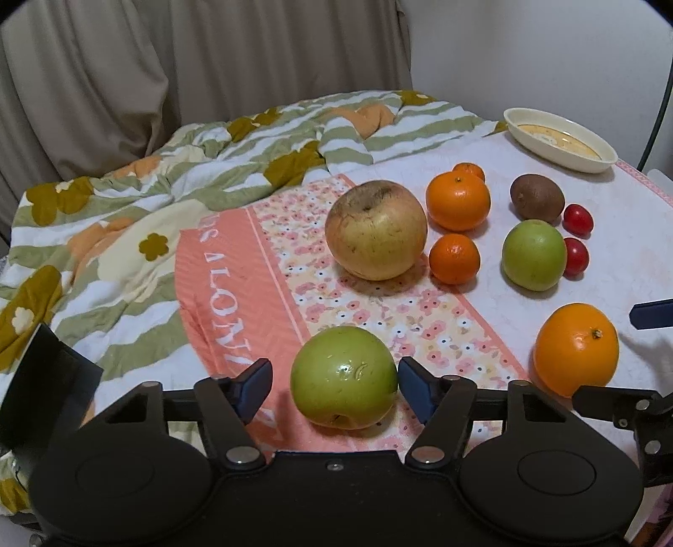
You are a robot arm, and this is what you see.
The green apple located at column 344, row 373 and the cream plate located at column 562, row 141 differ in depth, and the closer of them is the green apple.
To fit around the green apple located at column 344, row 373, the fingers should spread 0.05 meters.
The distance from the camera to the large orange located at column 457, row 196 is 0.23 meters.
